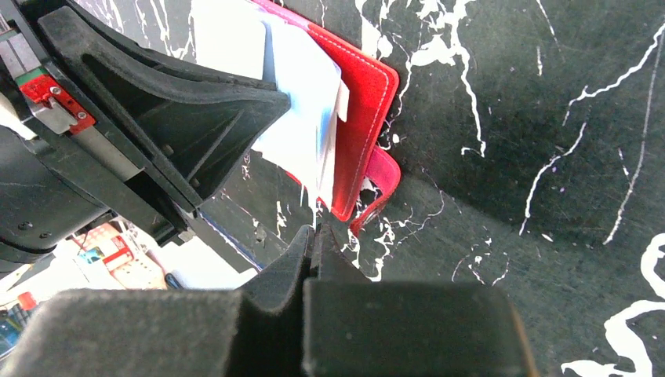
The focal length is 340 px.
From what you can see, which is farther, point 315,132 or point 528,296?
point 315,132

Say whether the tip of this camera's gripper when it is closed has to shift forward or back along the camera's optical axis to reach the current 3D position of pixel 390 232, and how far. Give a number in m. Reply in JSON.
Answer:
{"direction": "forward", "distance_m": 0.055}

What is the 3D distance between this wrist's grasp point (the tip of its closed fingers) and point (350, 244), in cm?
9.2

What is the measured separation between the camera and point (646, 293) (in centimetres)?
12.6

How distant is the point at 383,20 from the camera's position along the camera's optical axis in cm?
14.7

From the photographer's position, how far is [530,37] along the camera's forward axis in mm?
114

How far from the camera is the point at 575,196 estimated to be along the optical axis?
127 millimetres

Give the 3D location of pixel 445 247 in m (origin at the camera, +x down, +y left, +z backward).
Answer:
(0.029, -0.060, -0.181)

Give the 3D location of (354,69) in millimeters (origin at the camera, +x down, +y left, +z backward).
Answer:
(-59, -10, -164)

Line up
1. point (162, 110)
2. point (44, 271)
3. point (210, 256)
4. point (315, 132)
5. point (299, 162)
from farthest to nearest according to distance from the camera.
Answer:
point (44, 271) → point (210, 256) → point (299, 162) → point (315, 132) → point (162, 110)

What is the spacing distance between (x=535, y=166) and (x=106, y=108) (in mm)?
158

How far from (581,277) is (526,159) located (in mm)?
55

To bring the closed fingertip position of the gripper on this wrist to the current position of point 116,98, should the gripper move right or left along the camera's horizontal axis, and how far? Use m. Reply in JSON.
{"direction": "left", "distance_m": 0.071}

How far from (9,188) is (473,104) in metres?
0.171

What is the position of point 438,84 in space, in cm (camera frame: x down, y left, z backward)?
(-4.5, -4.5, -14.3)

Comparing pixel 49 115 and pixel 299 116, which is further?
pixel 299 116

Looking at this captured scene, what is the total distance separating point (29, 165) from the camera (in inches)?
4.51

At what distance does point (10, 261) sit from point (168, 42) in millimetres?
216

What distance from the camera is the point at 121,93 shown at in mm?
122

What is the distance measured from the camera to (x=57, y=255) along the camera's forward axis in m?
0.678

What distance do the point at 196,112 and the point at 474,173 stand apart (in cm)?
12.8

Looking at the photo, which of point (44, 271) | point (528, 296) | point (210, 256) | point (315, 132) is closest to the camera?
point (528, 296)

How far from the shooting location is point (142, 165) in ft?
0.433

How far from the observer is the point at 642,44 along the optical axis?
9.8 centimetres

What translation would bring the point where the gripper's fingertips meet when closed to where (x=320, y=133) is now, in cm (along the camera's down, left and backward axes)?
(-5.0, -0.1, -4.1)

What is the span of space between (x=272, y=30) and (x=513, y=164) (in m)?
0.134
